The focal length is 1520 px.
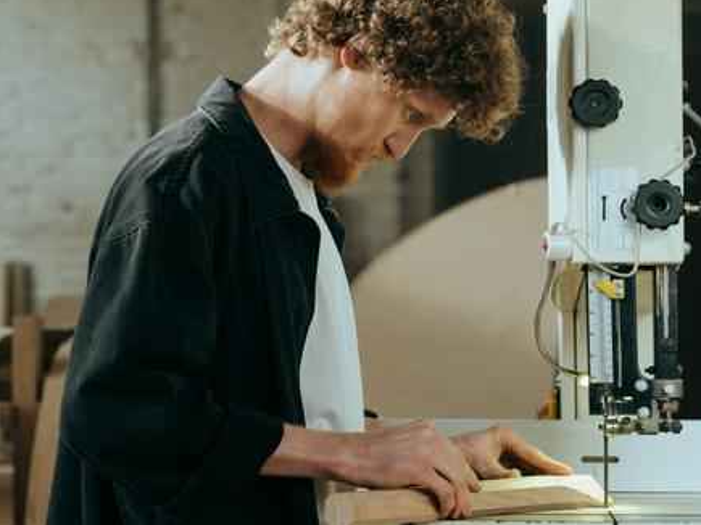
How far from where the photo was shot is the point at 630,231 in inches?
88.1

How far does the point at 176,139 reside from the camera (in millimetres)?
1815

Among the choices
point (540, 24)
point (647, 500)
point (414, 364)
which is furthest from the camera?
point (540, 24)

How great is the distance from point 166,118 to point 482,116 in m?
3.74

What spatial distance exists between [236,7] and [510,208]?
167 centimetres

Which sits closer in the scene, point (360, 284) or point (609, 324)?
point (609, 324)

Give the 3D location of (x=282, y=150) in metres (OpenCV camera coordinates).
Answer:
(-0.09, -0.14, 1.95)

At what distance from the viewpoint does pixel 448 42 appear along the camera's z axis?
6.25 ft

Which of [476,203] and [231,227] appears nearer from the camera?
[231,227]

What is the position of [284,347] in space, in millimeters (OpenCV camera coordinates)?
(-79, 101, 1816)

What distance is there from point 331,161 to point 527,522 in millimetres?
529

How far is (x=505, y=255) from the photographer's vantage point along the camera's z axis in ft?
14.6

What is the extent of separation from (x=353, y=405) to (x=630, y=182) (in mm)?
554

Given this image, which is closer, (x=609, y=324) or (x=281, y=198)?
(x=281, y=198)

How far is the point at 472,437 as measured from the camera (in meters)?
2.19

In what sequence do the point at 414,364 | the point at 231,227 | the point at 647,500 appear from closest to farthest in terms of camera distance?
the point at 231,227 → the point at 647,500 → the point at 414,364

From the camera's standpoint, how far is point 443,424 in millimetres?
2469

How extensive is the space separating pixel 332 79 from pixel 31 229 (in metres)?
3.93

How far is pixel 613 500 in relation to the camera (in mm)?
2242

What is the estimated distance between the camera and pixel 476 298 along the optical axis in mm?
4426

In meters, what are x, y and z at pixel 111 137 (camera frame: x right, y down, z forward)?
(-0.89, -0.47, 5.66)

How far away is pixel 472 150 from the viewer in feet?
18.5

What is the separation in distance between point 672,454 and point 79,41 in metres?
3.81
